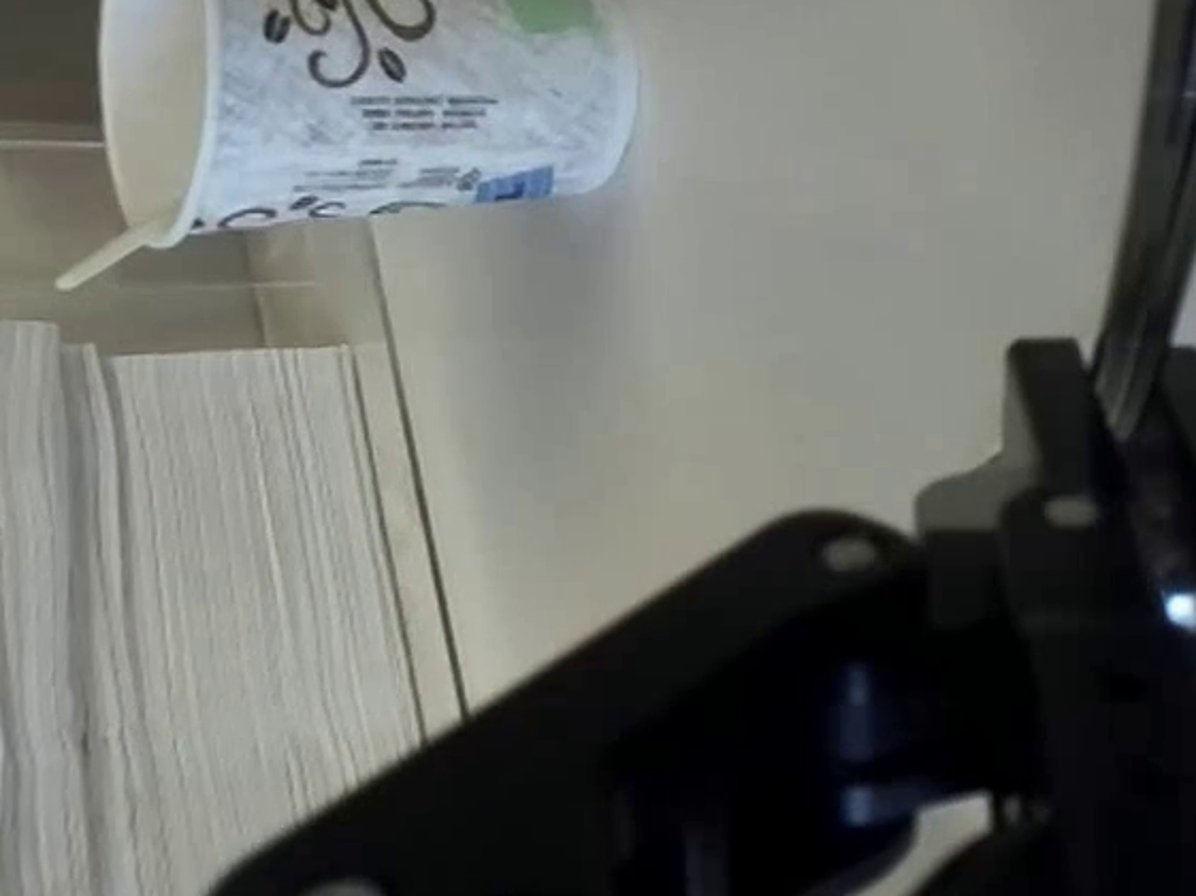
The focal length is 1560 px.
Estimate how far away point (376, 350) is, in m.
0.557
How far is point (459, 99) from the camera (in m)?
0.376
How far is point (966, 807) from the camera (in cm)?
31.3
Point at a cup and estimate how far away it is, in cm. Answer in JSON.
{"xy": [346, 69], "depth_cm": 35.4}
